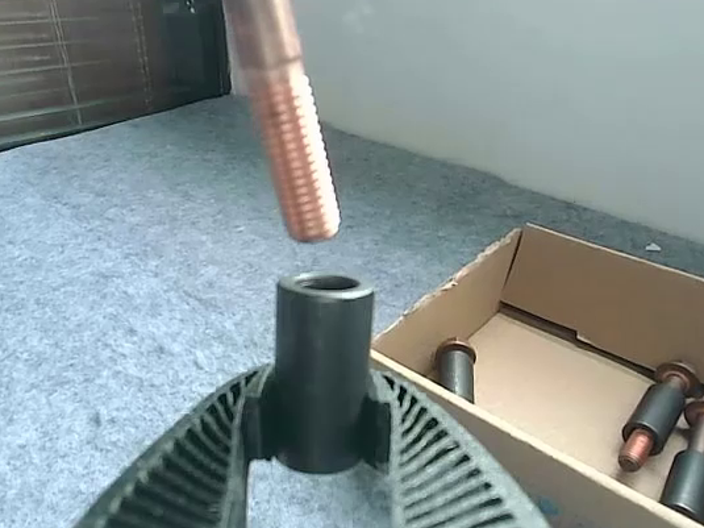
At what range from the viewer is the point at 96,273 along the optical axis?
1.318 feet

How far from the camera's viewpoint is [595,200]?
1.574ft

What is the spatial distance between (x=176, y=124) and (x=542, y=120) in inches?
15.82

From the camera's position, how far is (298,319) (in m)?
0.106

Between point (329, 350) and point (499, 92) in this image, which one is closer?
point (329, 350)

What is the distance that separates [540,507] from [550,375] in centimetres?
10.4

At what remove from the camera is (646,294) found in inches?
11.97

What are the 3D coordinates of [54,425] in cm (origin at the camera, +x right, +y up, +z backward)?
(-14.1, -7.7, -28.5)

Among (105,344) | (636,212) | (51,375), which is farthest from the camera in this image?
(636,212)

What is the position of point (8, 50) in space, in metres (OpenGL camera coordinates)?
(-0.338, 0.210, -0.589)

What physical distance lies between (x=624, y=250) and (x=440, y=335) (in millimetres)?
193

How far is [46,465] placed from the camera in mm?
265

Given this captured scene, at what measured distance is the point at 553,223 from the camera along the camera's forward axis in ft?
1.505

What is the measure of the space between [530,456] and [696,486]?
7.7 centimetres

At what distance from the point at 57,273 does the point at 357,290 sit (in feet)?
1.169

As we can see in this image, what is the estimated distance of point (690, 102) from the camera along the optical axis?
1.325 feet

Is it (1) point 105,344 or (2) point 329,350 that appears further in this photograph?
(1) point 105,344

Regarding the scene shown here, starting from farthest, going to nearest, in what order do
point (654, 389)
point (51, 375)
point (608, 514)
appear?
1. point (51, 375)
2. point (654, 389)
3. point (608, 514)

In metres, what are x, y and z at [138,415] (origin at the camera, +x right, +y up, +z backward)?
(-0.104, -0.074, -0.290)

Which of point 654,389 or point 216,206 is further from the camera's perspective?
point 216,206

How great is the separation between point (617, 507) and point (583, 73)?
1.144 feet

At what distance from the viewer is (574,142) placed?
47.3 cm

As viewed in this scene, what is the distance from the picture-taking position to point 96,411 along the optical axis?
293 millimetres
